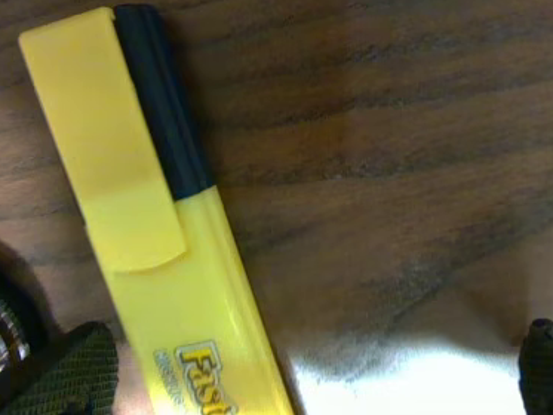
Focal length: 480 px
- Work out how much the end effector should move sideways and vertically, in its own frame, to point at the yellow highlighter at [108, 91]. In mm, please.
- The gripper should go 34mm left and 52mm up.
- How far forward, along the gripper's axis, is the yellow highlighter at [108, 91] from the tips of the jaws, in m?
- 0.007m along the approach axis.
